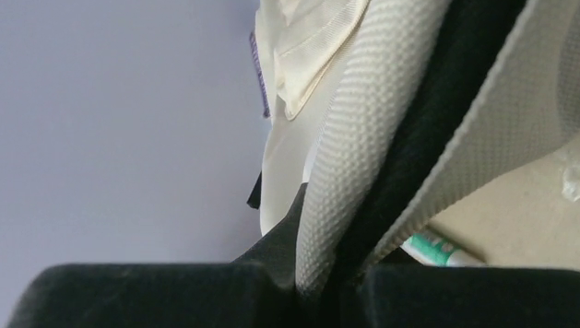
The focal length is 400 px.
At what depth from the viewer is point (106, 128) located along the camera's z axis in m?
0.613

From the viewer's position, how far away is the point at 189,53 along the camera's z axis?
59.1 cm

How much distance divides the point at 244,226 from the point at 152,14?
0.466 meters

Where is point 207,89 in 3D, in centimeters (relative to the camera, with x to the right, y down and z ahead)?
(-12.7, -11.6, 63.7)

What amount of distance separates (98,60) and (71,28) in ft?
0.161

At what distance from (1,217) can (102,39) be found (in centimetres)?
31.6

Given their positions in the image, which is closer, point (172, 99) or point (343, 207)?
point (343, 207)

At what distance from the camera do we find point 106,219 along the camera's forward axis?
2.333ft

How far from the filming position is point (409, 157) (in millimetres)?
63

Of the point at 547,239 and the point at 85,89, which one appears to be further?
the point at 85,89

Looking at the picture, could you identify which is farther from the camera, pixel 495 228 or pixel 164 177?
pixel 164 177

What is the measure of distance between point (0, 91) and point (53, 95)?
0.180 ft

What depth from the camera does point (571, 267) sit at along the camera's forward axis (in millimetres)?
210

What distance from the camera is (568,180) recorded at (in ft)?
0.643

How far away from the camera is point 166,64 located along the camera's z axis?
0.589m

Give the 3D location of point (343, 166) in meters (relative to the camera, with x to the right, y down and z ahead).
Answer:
(0.009, 0.000, 0.065)

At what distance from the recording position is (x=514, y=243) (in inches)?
9.63

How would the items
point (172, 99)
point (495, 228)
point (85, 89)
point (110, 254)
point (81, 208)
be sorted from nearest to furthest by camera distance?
point (495, 228), point (85, 89), point (172, 99), point (81, 208), point (110, 254)

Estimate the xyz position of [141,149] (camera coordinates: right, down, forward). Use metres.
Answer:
(-0.231, -0.023, 0.656)

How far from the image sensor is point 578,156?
187mm

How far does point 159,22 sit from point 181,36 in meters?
0.034

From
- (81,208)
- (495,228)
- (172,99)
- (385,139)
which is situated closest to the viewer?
(385,139)
